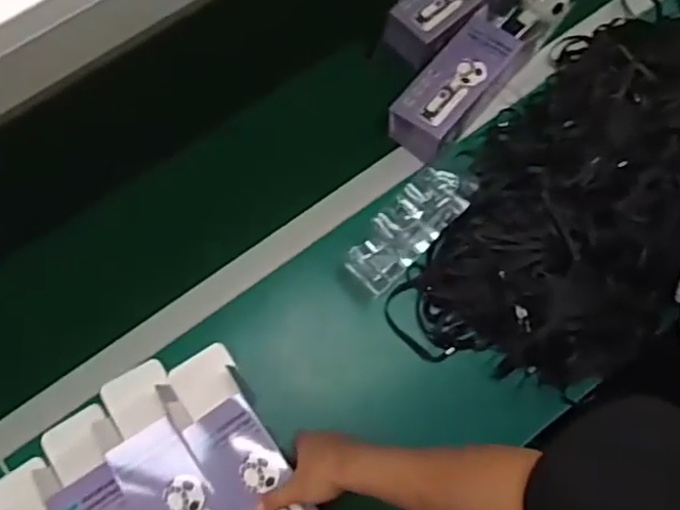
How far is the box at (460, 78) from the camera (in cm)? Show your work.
Edge pixels: (506, 31), (400, 146)
Actual size ≈ 21.4 cm
Apparent size = √((506 - 400)² + (146 - 31)²) = 156 px
Focal length ≈ 630 px
Distance from the camera = focal length × actual size / apparent size = 630 × 21.4 / 156 = 86.4 cm
